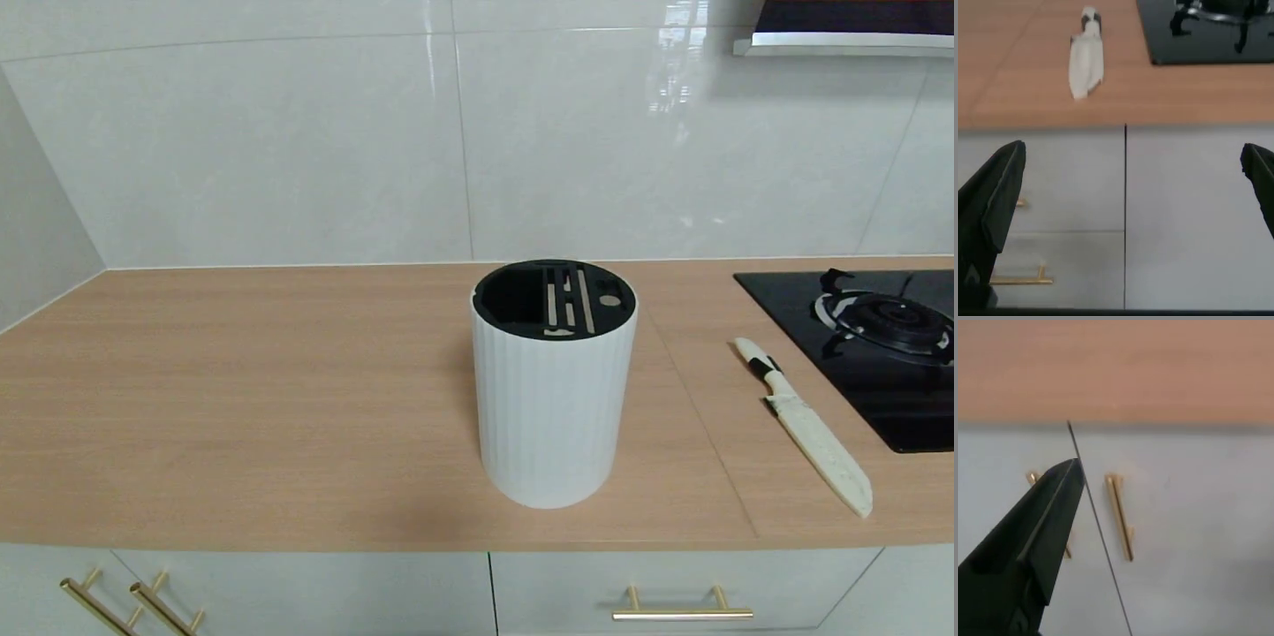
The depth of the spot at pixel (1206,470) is 331 mm.
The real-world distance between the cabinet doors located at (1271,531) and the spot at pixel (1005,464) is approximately 306 mm.
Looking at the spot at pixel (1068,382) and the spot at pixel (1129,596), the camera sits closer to the spot at pixel (1068,382).
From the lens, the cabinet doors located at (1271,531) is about 386 mm away.
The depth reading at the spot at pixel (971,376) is 375 mm.
